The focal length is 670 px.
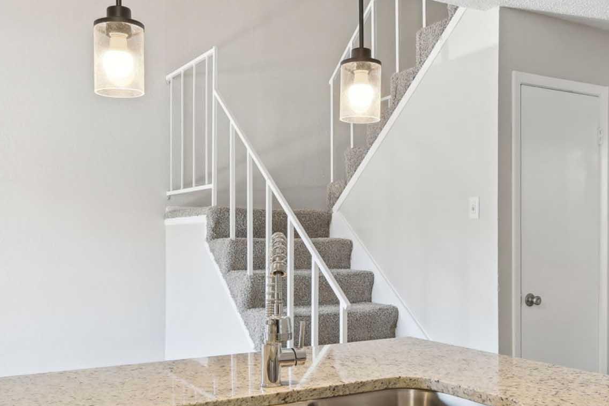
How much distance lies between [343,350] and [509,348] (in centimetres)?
174

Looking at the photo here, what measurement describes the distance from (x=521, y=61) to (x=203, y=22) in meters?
2.43

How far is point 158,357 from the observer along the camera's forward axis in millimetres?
4610

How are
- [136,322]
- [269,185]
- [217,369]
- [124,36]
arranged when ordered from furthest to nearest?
[136,322] → [269,185] → [217,369] → [124,36]

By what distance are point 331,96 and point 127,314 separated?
7.48 feet

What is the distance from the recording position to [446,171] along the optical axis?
3.83 m

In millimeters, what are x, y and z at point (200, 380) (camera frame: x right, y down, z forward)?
(-266, 455, 1679)

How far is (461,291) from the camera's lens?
368cm

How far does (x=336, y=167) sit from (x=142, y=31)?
4063mm

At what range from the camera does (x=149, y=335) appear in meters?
4.64

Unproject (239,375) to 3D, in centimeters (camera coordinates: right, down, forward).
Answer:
(-17, 46, 174)

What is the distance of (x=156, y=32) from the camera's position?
4812mm

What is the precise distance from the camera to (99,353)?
4510 millimetres

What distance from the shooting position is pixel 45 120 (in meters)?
4.42

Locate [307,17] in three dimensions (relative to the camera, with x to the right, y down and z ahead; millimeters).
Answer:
(24, -1493, 5477)

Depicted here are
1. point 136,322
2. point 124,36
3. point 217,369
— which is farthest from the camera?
point 136,322

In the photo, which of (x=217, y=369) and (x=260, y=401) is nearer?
(x=260, y=401)

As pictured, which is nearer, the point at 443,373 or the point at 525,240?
the point at 443,373

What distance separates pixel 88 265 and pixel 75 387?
10.0 ft

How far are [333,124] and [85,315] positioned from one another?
2.49 metres

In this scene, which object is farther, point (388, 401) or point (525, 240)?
point (525, 240)

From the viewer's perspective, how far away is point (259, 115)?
5.20m

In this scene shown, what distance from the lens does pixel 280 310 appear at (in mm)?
1662
